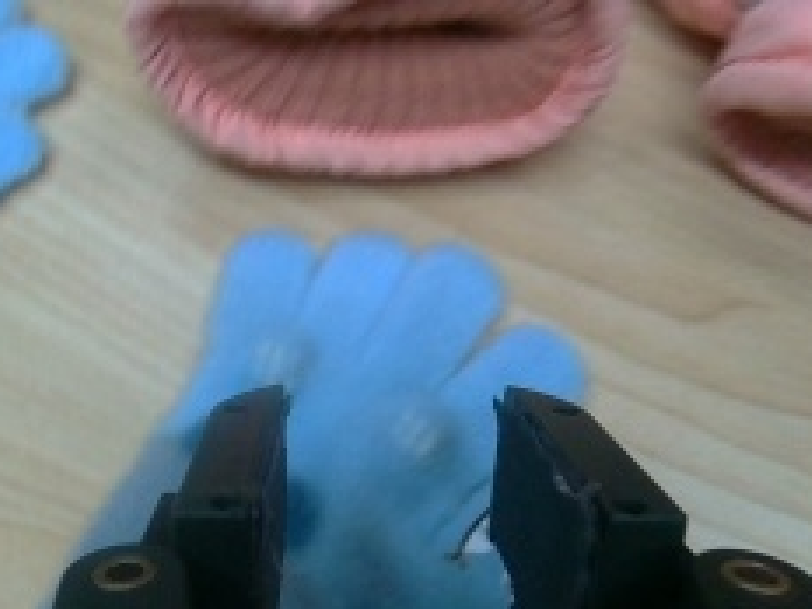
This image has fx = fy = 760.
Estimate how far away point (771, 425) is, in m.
0.152
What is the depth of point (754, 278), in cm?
16.8
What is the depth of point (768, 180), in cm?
17.2
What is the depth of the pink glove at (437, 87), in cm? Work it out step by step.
Real size ≈ 9.4 cm
Opposite edges: (155, 87), (607, 87)
Apparent size = 607 - 155 = 452 px
Distance = focal length * real size / apparent size = 760 * 9.4 / 452 = 15.8 cm
